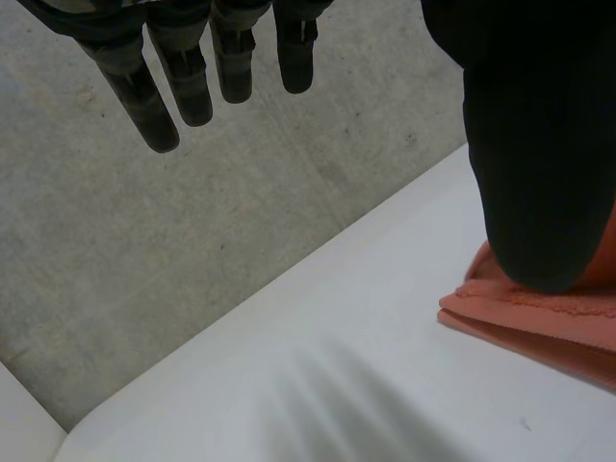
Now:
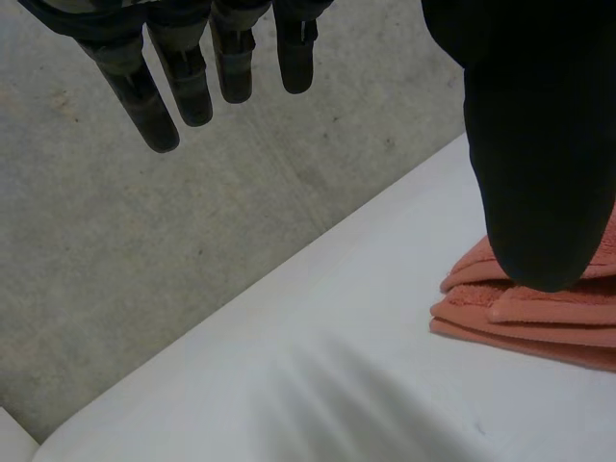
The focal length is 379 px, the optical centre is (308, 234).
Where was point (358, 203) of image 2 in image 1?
[379, 199]
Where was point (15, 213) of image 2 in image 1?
[44, 207]
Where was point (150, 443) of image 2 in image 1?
[178, 433]
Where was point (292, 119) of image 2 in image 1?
[313, 115]
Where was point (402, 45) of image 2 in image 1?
[425, 39]
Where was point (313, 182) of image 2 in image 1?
[334, 178]
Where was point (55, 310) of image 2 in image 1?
[81, 302]
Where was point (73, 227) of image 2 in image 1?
[99, 221]
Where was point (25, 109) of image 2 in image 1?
[54, 105]
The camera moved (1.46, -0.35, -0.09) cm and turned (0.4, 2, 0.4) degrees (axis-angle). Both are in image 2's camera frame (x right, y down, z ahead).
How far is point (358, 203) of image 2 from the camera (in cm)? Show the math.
In image 1: (379, 199)
Lens distortion: small
Without the rotation = (379, 199) rotated by (-0.4, -2, -0.4) degrees = (365, 201)
Shift in x = 365 − 358 = 7 px, too small to triangulate
Depth ≈ 73.9 cm
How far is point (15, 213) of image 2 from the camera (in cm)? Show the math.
In image 1: (44, 207)
Lens distortion: small
Without the rotation = (44, 207) rotated by (-0.4, -2, -0.4) degrees = (24, 211)
Shift in x = 24 − 15 = 9 px, too small to triangulate
Depth ≈ 55.1 cm
